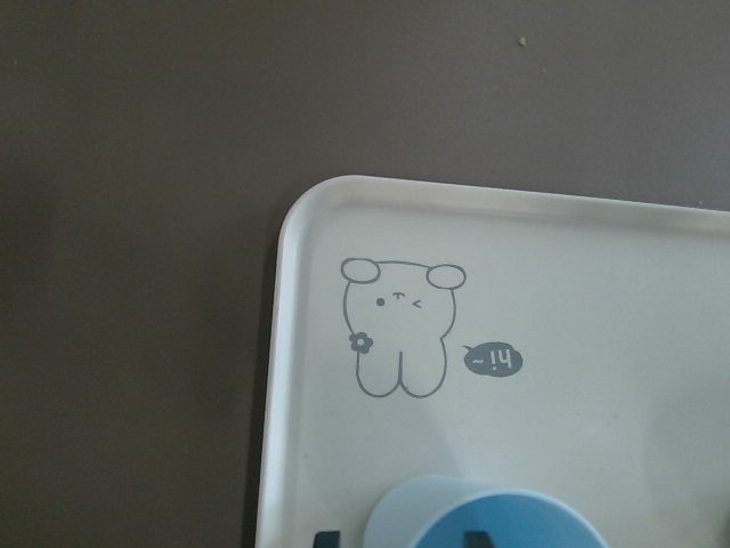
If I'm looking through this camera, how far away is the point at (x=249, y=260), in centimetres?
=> 24.3 centimetres
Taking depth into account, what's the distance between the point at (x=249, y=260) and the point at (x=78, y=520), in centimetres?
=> 12.7 centimetres
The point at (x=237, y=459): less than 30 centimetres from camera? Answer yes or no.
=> Yes
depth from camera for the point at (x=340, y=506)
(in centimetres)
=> 22.9 centimetres
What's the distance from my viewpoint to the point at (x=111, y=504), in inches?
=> 8.6 inches
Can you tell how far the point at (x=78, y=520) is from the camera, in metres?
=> 0.215 metres
